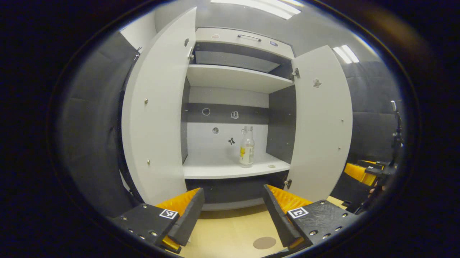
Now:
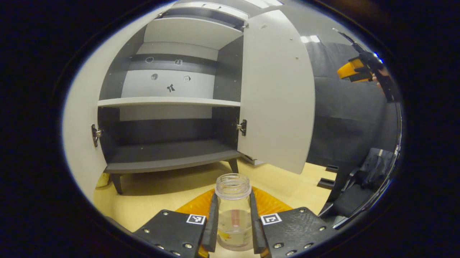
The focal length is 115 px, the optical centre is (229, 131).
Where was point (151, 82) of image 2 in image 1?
[213, 136]
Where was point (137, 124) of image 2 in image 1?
hidden
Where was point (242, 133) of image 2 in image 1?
[287, 186]
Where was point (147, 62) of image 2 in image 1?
[205, 115]
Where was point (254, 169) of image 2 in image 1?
hidden
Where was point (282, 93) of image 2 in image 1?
[317, 171]
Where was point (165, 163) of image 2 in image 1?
[233, 205]
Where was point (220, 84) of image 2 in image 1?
[273, 137]
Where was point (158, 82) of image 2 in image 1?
[219, 135]
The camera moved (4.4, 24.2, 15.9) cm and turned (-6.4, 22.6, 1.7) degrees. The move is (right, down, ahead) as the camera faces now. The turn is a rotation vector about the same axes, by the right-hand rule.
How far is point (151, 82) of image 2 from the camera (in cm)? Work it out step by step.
In image 1: (213, 136)
Lens distortion: too large to triangulate
Depth ≈ 42.4 cm
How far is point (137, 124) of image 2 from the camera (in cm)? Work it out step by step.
In image 1: hidden, so can't triangulate
Depth ≈ 42.9 cm
